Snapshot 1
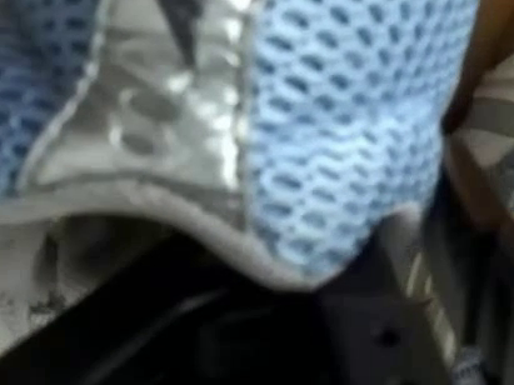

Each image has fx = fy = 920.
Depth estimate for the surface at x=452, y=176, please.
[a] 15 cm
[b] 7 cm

[a]

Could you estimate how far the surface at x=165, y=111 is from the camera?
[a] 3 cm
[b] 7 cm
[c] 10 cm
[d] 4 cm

[c]

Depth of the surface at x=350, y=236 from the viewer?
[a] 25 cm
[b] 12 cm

[b]

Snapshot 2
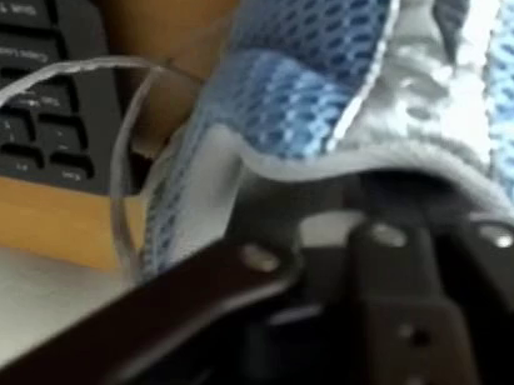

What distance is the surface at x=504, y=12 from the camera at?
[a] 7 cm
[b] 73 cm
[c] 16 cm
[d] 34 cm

[c]

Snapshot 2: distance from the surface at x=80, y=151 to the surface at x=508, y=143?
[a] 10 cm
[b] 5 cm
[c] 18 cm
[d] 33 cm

[c]

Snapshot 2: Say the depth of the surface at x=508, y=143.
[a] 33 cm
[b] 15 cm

[b]

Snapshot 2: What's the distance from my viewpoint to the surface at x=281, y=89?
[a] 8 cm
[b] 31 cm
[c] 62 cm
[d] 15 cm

[d]

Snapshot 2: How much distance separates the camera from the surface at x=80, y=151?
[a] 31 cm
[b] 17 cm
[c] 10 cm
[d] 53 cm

[a]

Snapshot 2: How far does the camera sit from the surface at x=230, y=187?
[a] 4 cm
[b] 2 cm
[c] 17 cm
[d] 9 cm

[c]

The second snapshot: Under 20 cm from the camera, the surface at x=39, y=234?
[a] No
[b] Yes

[a]

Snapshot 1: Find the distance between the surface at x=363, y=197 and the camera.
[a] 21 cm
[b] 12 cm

[b]

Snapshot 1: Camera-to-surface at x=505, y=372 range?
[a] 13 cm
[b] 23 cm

[a]

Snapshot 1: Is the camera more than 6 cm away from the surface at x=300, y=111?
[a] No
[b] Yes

[b]

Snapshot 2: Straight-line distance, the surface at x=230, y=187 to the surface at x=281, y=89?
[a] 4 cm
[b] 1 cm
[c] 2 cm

[c]

